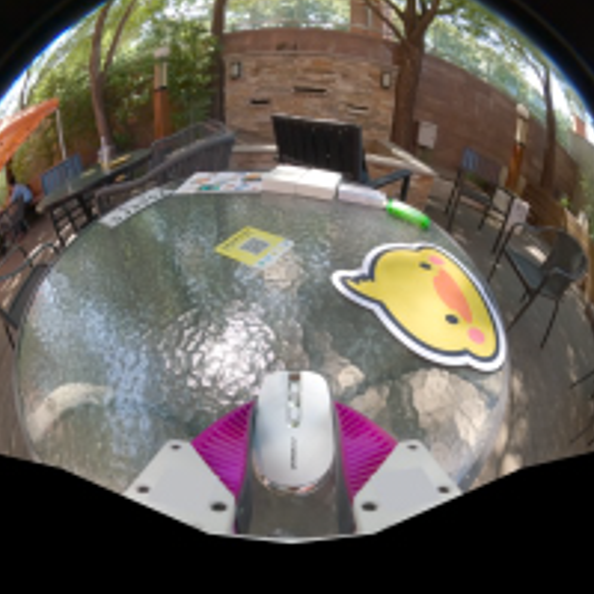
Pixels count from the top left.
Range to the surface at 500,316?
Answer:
28.9 centimetres
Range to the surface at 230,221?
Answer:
41.6 centimetres
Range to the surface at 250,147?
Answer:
217.3 centimetres
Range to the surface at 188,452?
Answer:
8.1 centimetres
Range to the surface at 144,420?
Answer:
17.3 centimetres
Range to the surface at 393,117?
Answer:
313.3 centimetres
